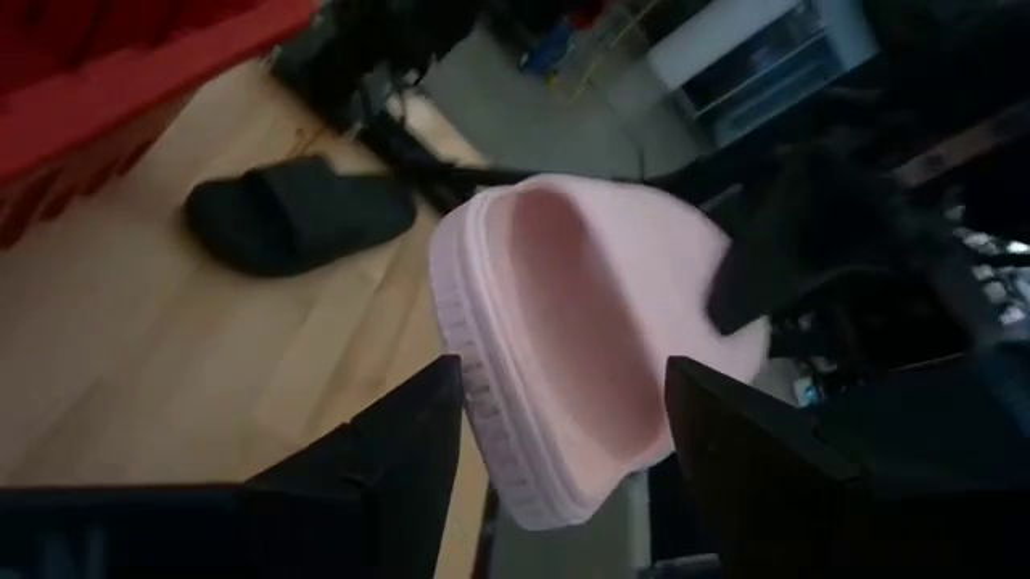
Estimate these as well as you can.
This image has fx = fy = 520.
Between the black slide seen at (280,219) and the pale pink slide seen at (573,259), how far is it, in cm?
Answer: 39.0 centimetres
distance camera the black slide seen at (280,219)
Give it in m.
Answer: 0.455 metres
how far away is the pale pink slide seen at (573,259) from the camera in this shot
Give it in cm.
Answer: 14.0 centimetres
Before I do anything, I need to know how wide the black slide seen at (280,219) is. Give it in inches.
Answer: 3.9 inches
